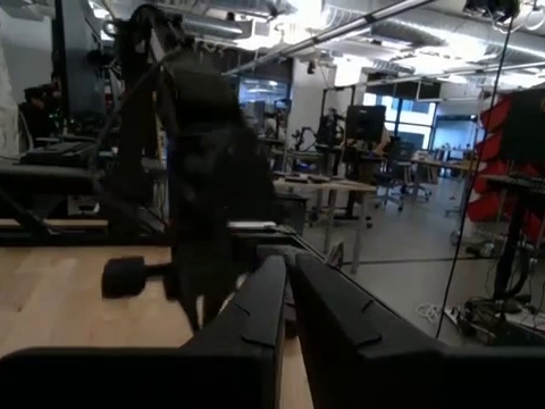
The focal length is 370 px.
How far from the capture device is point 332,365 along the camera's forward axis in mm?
69

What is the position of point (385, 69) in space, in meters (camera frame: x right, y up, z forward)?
(1.719, 2.062, 5.744)

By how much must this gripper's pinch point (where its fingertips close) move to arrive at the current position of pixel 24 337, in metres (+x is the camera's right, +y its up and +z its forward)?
(-0.287, -0.133, 0.287)

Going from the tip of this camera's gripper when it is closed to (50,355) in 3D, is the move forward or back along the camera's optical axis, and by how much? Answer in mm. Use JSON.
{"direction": "back", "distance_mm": 77}

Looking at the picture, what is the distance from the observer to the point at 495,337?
2.257 metres

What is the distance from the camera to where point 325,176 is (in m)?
3.405

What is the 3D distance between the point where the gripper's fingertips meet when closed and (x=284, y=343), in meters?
0.372

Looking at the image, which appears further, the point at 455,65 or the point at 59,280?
the point at 455,65

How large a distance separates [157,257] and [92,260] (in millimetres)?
113

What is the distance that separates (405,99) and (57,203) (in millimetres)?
5587

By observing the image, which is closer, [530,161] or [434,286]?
[530,161]

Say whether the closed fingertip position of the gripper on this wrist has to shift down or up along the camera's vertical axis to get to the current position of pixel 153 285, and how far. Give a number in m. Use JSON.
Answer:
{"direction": "down", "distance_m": 0.108}

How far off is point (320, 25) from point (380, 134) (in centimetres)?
170.3

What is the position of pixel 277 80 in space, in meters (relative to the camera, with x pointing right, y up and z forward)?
(0.066, 1.912, 5.683)

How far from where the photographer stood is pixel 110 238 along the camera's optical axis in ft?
2.302

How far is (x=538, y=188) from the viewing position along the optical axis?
2069 millimetres

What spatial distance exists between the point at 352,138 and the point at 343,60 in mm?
1903

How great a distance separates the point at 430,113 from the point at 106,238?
5774 millimetres

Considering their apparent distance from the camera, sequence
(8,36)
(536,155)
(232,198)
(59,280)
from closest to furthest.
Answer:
(232,198) → (59,280) → (536,155) → (8,36)

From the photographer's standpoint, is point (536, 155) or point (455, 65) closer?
point (536, 155)

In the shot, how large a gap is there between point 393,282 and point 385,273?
7.09 inches

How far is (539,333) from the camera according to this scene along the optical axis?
209.9cm

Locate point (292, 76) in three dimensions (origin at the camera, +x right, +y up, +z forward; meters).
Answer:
(0.291, 1.949, 5.650)

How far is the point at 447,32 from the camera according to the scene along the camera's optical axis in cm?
515.3

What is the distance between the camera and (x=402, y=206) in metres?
5.483

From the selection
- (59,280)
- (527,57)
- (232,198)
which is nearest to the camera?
(232,198)

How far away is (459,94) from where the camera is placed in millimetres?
5618
